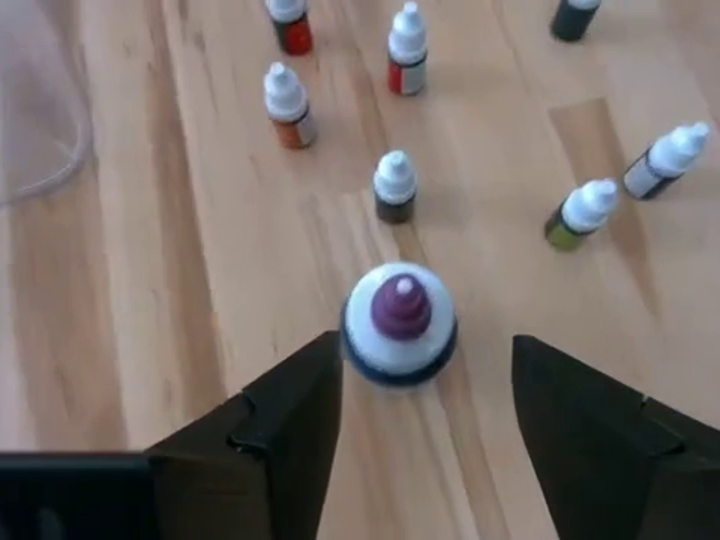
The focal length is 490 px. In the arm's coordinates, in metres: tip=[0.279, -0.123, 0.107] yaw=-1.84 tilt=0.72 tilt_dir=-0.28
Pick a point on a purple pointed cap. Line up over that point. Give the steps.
Purple pointed cap: at (399, 302)
Going straight down, the gripper lands at: (432, 369)
Offset right in the image ≈ -0.009 m
Offset up in the image ≈ 0.012 m
Image right, in the arm's axes = (cos(yaw), sin(yaw)) = (cos(-1.84), sin(-1.84)) = (-0.266, -0.964)
Image up, in the arm's axes = (-sin(yaw), cos(yaw)) = (0.964, -0.266)
Move = offset right · image right + offset up · image up = -0.009 · (-0.266, -0.964) + 0.012 · (0.964, -0.266) = (0.014, 0.005) m
Target = tip + move = (0.279, -0.123) + (0.014, 0.005) = (0.293, -0.118) m
Length of the move = √(0.014² + 0.005²) = 0.015 m
Lined up already (within 0.02 m)? 0.015 < 0.02, so yes
